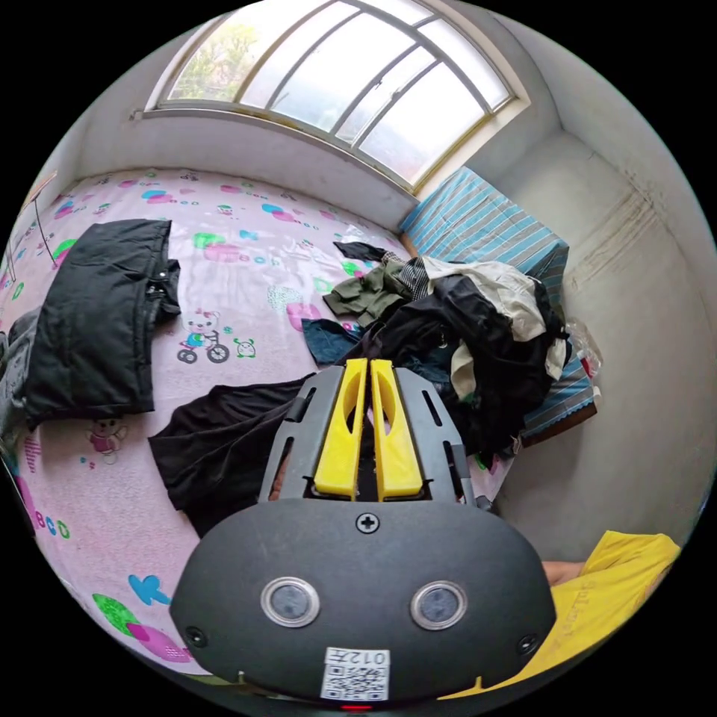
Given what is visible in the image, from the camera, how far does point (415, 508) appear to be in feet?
0.164

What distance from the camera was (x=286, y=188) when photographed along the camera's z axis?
1319mm

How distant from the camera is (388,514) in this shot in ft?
0.160

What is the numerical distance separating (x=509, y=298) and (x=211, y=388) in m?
1.182

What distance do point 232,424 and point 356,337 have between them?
1.781 ft

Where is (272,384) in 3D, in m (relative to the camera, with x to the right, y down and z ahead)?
(-0.244, 0.053, 0.544)

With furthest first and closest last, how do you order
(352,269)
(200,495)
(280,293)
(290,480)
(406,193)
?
(406,193) → (352,269) → (280,293) → (200,495) → (290,480)

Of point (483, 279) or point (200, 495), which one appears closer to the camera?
point (200, 495)

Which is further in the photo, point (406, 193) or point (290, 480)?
point (406, 193)

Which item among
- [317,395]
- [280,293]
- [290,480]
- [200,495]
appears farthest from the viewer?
[280,293]

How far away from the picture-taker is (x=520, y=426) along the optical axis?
92.9cm

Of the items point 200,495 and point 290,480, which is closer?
point 290,480

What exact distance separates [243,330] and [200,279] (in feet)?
0.872

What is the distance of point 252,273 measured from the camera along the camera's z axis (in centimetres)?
70.3

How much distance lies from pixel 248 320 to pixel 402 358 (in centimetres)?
55.3

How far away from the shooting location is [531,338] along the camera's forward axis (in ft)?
2.813

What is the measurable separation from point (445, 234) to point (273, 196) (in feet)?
4.949

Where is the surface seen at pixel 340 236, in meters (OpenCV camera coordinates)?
(-0.143, -0.897, 1.310)

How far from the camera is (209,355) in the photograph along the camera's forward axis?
48.0cm

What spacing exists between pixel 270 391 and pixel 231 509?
0.313 m

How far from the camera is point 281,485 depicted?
60 mm

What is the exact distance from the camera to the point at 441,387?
717 millimetres

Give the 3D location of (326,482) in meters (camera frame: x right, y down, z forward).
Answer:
(-0.012, 0.039, 0.062)
